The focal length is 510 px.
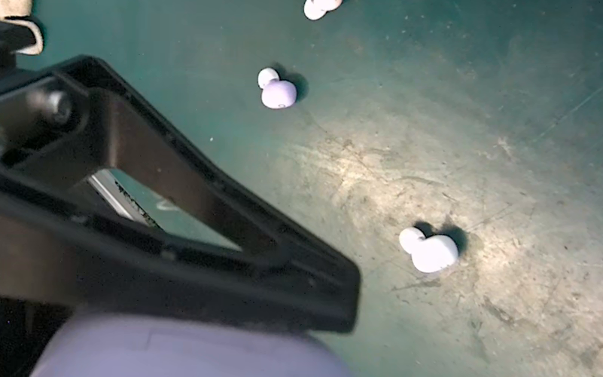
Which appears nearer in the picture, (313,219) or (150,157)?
(150,157)

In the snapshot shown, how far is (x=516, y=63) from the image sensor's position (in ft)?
0.81

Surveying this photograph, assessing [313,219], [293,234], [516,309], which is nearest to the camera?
[293,234]

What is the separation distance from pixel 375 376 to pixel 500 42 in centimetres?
18.7

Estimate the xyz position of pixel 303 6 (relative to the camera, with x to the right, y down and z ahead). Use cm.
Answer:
(-0.1, -9.9, 29.4)

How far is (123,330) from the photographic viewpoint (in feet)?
0.25

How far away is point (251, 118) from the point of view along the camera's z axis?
0.33 metres

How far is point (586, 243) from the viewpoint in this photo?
0.25m

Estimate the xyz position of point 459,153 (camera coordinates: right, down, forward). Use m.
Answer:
(0.072, -0.017, 0.270)

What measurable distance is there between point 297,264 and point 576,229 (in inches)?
7.61

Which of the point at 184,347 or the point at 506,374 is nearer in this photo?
the point at 184,347

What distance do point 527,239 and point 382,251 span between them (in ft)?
0.23

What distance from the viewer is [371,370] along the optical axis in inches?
12.89

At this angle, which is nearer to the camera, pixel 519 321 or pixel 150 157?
pixel 150 157

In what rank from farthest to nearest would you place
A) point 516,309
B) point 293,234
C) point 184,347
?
1. point 516,309
2. point 293,234
3. point 184,347

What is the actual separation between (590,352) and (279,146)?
174mm

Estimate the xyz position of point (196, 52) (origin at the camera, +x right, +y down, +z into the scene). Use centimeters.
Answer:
(-7.5, -9.1, 34.6)

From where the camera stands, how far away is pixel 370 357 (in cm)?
32.5

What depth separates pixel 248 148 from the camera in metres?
0.34

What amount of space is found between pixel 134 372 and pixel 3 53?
74mm

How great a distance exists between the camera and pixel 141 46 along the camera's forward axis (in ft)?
1.24

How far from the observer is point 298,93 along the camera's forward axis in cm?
31.0

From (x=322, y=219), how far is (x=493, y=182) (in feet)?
0.31
